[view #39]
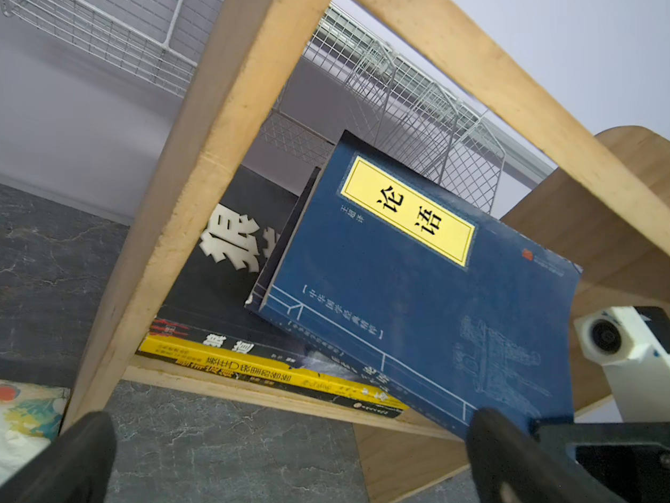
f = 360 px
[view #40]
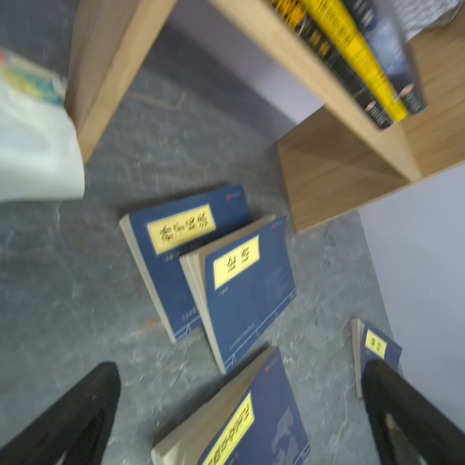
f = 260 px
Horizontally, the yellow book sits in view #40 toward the right.
